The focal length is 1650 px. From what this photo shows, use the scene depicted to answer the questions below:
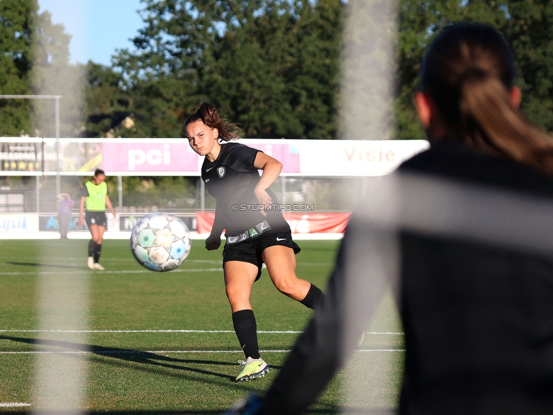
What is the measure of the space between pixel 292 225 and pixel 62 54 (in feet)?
119

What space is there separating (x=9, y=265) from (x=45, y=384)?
24930 millimetres

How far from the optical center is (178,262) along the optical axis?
17.4 m

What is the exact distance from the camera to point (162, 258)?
56.4 feet

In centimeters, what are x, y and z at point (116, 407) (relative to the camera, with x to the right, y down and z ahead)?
(-94, 118, 972)

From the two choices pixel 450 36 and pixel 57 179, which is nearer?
pixel 450 36

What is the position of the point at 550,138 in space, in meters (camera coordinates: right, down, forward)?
(0.51, -0.13, 3.08)

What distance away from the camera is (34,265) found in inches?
1407

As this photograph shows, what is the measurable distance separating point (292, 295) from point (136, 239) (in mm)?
5892

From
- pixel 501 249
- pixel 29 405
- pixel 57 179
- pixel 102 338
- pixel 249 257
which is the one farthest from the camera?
pixel 57 179

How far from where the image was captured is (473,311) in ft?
9.92

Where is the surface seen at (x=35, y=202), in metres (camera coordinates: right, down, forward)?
(-9.32, -0.18, 63.67)

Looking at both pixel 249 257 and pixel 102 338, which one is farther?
pixel 102 338

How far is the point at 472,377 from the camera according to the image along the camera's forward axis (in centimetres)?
304

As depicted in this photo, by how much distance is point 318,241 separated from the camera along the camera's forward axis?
59.8 m

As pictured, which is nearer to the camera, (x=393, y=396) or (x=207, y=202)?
(x=393, y=396)

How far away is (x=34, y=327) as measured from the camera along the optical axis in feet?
56.7

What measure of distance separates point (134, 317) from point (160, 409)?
31.4 feet

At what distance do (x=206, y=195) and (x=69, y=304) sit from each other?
142 ft

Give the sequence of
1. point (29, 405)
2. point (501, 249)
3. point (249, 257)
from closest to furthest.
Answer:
point (501, 249) < point (29, 405) < point (249, 257)

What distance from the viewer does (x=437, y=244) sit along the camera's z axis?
3.07m

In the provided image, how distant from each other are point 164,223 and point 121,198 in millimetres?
47060

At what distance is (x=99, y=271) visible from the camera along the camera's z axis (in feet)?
108
